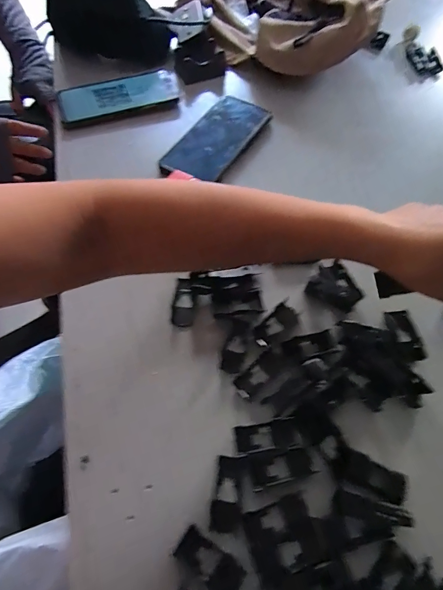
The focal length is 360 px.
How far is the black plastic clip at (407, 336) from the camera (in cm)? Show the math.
Edges: (392, 311), (418, 361)
Physical size across the line of sight ≈ 5.5 cm
Size in the image = √((418 - 392)² + (361 - 311)²) = 56 px
Distance from the camera = focal length · physical size / size in the image = 360 · 5.5 / 56 = 35.4 cm
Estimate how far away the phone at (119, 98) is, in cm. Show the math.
Edges: (58, 111), (178, 85)
Physical size across the line of sight ≈ 17.7 cm
Size in the image = √((178 - 58)² + (111 - 85)²) = 123 px
Distance from the camera = focal length · physical size / size in the image = 360 · 17.7 / 123 = 51.8 cm
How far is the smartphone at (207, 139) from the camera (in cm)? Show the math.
Edges: (242, 99), (167, 176)
Physical size across the line of sight ≈ 14.1 cm
Size in the image = √((242 - 167)² + (176 - 99)²) = 107 px
Distance from the camera = focal length · physical size / size in the image = 360 · 14.1 / 107 = 47.4 cm
